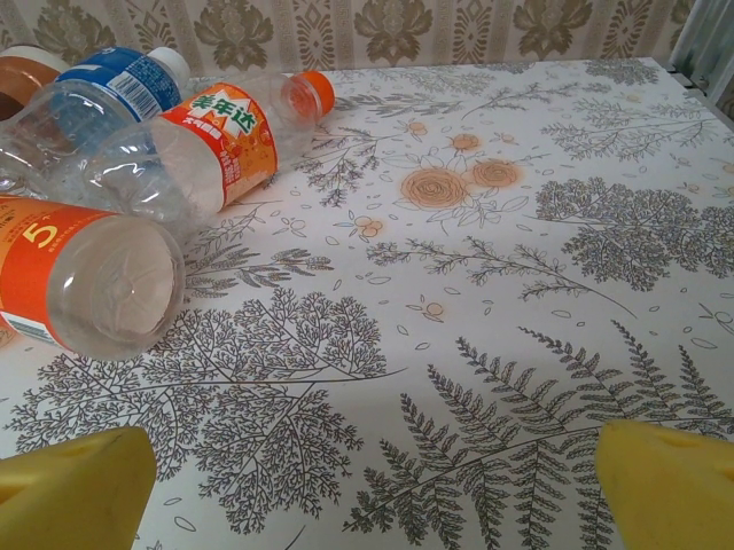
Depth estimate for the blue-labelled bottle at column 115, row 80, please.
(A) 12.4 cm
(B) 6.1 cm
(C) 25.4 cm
(C)
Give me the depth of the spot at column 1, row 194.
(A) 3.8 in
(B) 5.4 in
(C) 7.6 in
(C)
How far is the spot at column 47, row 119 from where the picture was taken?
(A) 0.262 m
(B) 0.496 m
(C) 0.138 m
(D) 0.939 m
(A)
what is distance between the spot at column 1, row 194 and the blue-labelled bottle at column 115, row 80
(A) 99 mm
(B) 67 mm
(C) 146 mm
(A)
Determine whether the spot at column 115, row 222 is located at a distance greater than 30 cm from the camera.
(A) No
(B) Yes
(A)
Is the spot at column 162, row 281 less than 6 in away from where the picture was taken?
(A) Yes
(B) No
(B)
